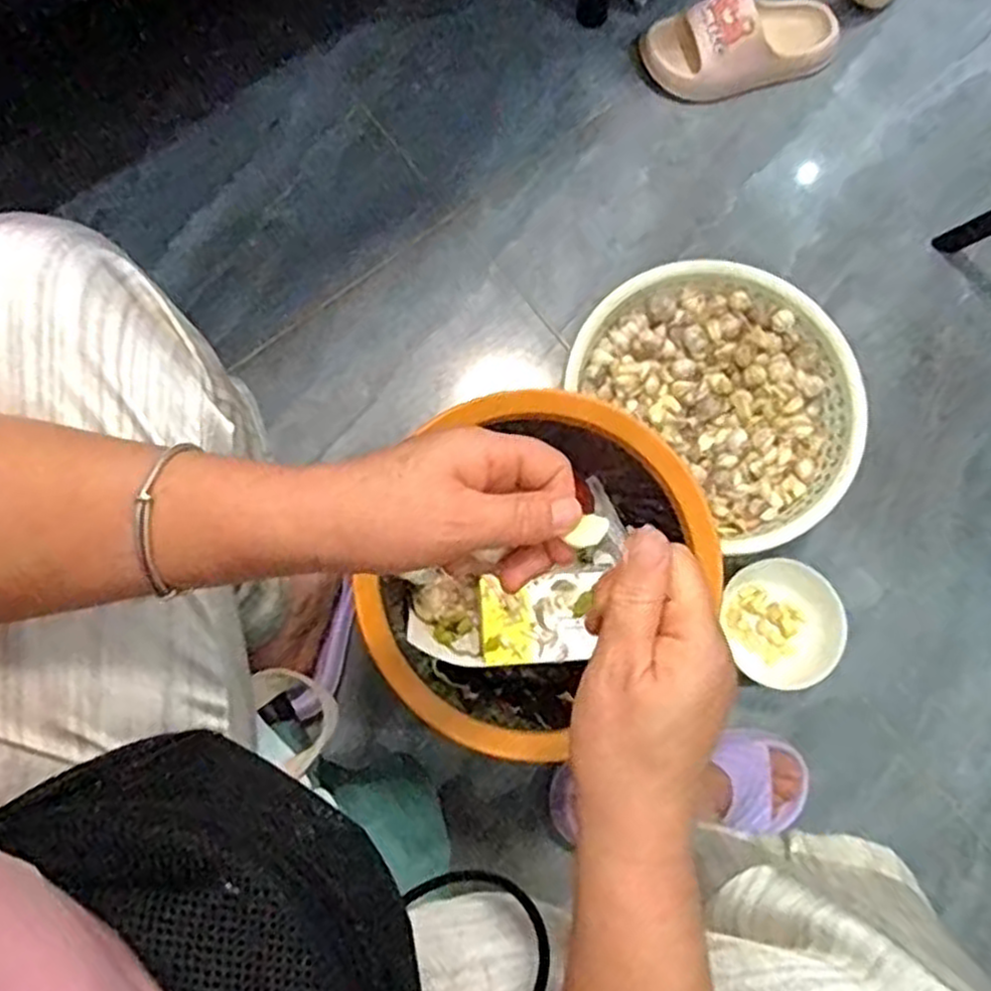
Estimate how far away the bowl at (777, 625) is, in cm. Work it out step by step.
Opposite edges: (784, 558), (784, 692)
Real size ≈ 13.5 cm
Size in the image = 692 − 558 = 134 px
Focal length ≈ 790 px
Depth = focal length × real size ÷ size in the image = 790 × 13.5 ÷ 134 = 79.6 cm
